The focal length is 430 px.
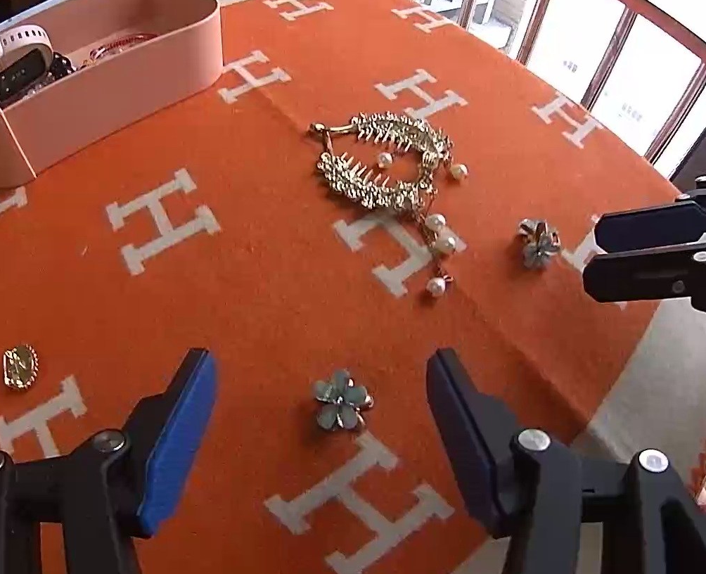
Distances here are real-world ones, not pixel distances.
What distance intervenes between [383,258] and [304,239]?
0.035m

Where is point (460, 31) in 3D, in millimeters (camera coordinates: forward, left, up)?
(304, -93, 208)

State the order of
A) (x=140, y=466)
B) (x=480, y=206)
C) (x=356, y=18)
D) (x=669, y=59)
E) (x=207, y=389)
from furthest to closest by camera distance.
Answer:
(x=669, y=59)
(x=356, y=18)
(x=480, y=206)
(x=207, y=389)
(x=140, y=466)

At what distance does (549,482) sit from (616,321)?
152mm

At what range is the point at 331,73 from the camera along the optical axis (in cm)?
25.1

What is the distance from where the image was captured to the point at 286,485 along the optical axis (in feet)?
0.449

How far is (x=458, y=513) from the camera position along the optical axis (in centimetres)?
13.8

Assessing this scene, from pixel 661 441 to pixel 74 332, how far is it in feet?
0.862

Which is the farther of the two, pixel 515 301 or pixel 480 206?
pixel 480 206

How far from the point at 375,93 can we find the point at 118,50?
18.7cm

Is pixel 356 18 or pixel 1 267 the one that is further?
pixel 356 18

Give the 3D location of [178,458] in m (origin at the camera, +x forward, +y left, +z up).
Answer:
(0.084, 0.037, -0.038)

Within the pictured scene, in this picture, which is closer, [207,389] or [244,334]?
[207,389]

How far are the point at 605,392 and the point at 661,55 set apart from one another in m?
0.462

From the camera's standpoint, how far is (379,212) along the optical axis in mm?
198

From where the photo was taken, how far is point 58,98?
16.4 cm

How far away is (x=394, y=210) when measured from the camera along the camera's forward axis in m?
0.197

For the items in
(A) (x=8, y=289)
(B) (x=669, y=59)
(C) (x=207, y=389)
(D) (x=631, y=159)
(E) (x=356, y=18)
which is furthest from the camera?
(B) (x=669, y=59)

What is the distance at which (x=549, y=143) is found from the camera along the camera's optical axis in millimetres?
242

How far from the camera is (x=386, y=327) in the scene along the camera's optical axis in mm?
171

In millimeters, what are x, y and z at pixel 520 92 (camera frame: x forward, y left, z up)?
(268, -122, 134)

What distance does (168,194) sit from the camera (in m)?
0.190
